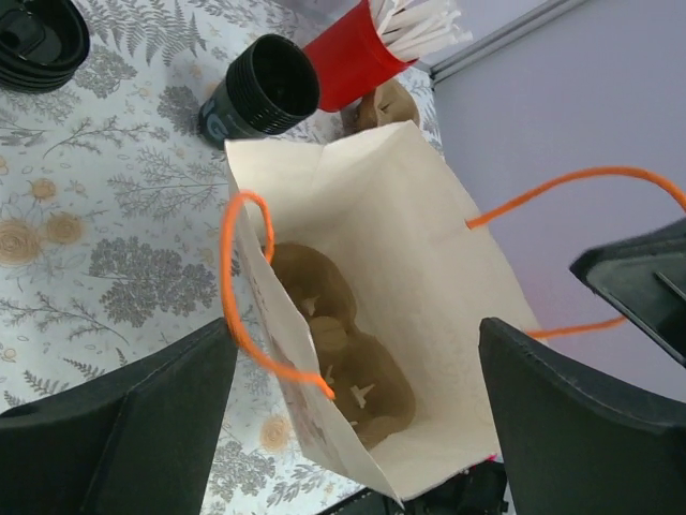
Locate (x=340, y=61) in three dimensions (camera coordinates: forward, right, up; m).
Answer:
(0.634, -0.003, 0.268)

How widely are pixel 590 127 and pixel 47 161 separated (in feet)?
2.687

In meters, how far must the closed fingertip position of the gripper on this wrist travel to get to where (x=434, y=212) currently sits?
0.154

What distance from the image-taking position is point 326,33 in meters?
0.648

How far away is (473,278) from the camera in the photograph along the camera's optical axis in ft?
0.908

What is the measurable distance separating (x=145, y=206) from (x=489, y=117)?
72.1 cm

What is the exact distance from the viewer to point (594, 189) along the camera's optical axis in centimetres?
80.4

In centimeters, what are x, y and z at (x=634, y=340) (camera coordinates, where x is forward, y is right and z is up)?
(76.3, 50.2, -14.3)

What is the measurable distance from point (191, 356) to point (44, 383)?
1.216 feet

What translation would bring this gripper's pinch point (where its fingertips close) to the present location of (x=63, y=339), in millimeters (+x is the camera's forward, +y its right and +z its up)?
(266, -251, -52)

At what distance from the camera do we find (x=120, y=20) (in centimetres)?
51.3

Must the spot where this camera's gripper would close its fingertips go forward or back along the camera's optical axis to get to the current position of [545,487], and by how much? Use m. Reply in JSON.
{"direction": "back", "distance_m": 0.055}

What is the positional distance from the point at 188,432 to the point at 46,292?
14.92 inches

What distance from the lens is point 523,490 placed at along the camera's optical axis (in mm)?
108

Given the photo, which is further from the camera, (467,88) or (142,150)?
(467,88)

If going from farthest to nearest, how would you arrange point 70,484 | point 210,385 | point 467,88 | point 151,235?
point 467,88 > point 151,235 > point 210,385 > point 70,484

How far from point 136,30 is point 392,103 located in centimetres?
38.5

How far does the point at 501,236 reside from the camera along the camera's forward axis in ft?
3.062

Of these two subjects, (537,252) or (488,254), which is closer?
(488,254)

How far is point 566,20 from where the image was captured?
827mm

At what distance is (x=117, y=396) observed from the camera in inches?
3.27

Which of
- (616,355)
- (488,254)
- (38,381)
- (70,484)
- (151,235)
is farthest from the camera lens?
(616,355)

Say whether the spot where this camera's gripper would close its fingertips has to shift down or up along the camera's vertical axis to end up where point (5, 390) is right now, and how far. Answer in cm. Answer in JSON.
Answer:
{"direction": "down", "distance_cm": 8.6}

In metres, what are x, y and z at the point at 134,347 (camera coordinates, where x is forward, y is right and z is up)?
(0.455, -0.201, -0.087)

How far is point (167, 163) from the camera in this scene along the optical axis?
1.698 ft

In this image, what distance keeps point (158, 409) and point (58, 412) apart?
0.022 metres
